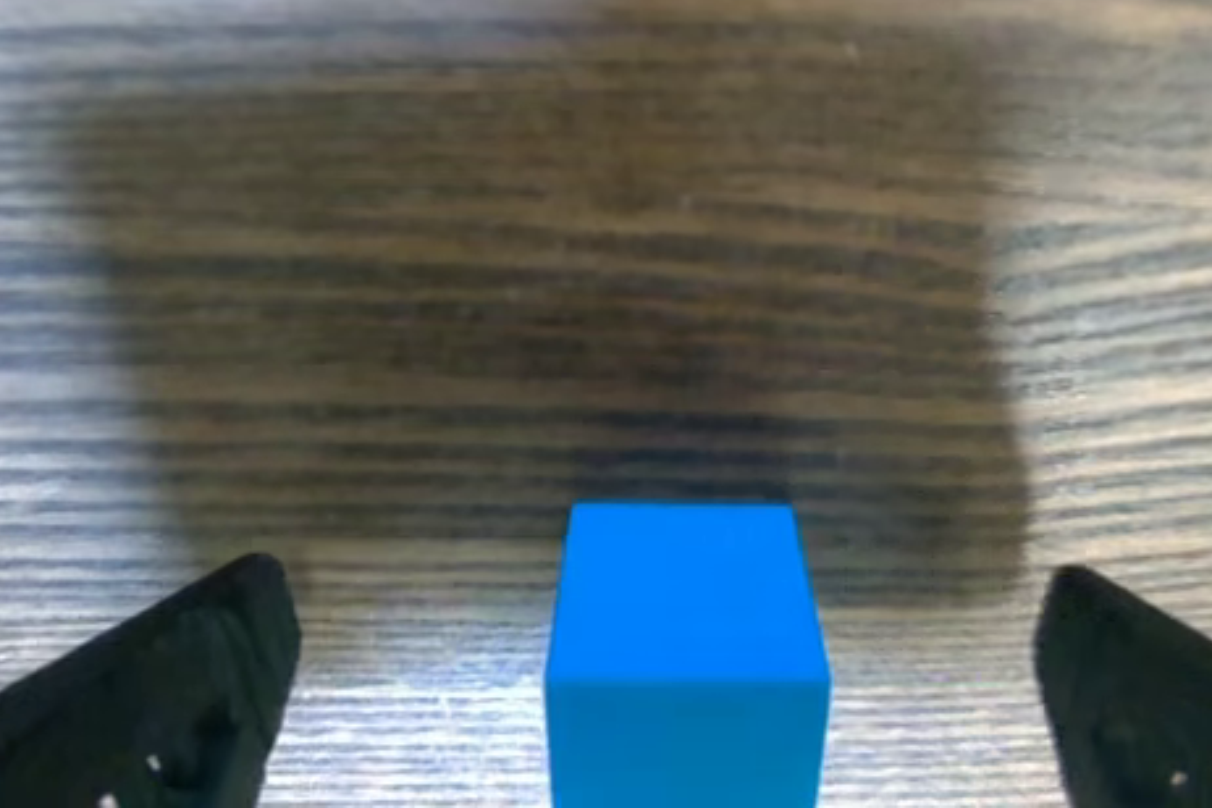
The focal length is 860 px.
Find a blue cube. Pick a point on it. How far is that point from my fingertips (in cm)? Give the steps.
Where the fingertips would meet: pixel (665, 608), depth ≈ 9.9 cm
Blue cube: pixel (686, 680), depth ≈ 7.5 cm
Forward = object depth - fingertip depth = 7.5 - 9.9 = -2.4 cm
Right of the fingertips ≈ 0.2 cm
Down from the fingertips ≈ -0.1 cm
Total distance = √(forward² + right² + down²) = √((-2.4)² + 0.2² + (-0.1)²) = 2.4 cm
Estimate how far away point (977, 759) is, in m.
0.116
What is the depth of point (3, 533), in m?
0.099
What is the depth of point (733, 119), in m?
0.081
